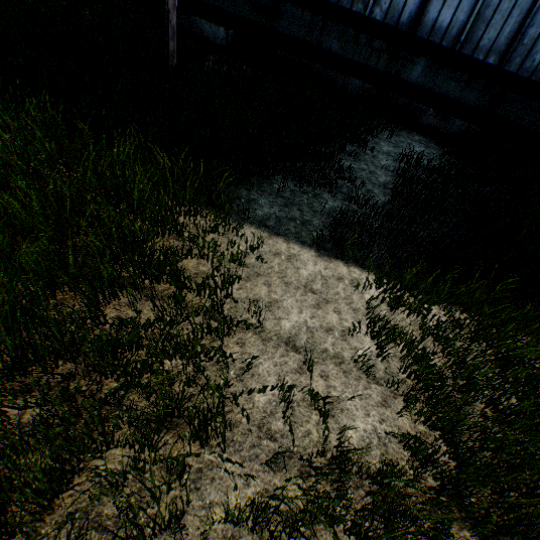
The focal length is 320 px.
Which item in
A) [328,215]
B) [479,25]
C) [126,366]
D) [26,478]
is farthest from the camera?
[479,25]

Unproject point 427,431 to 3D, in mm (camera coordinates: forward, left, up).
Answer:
(3295, -1692, -1730)

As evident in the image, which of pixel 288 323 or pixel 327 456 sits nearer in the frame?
pixel 327 456

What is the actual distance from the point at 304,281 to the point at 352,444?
2.14 metres

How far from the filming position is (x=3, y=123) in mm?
4958

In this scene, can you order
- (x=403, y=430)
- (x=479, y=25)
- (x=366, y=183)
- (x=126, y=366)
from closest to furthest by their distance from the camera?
(x=126, y=366), (x=403, y=430), (x=366, y=183), (x=479, y=25)

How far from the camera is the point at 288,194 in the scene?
19.7 feet

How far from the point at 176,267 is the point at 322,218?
9.44 ft

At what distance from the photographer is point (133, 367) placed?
312cm

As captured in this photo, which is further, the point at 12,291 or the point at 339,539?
the point at 12,291

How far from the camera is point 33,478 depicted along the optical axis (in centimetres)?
214

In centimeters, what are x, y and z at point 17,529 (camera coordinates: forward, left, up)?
(209, 164, -169)

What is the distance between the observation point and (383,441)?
312cm

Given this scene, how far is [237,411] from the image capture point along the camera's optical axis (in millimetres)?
3026

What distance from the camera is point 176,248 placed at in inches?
159

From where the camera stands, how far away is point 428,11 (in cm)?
965

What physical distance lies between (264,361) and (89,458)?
5.66 ft

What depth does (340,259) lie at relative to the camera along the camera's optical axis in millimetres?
5026

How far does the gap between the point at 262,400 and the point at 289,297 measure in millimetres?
1448

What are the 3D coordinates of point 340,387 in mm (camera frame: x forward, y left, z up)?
(3443, -774, -1288)

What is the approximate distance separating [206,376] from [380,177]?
249 inches

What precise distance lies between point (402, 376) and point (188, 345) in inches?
98.3

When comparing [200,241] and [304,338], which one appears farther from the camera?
[200,241]
